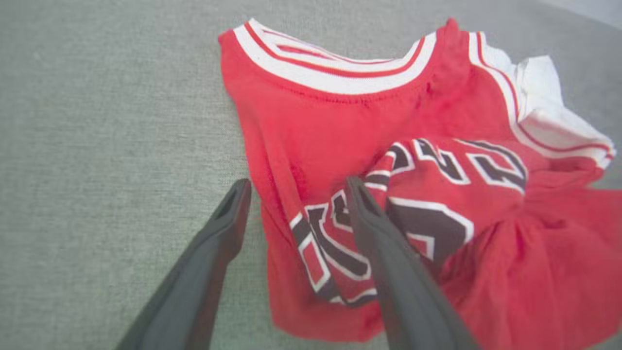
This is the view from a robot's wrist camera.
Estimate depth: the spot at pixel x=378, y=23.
8 in
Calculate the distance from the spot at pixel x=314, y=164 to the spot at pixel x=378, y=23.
7 in
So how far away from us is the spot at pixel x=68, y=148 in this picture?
5 in
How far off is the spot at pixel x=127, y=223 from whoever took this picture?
5 in
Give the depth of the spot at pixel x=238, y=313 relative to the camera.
5 in
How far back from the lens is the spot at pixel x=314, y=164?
5 in
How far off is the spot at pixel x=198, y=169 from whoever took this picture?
6 in
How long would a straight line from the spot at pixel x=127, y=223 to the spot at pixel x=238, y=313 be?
3 in
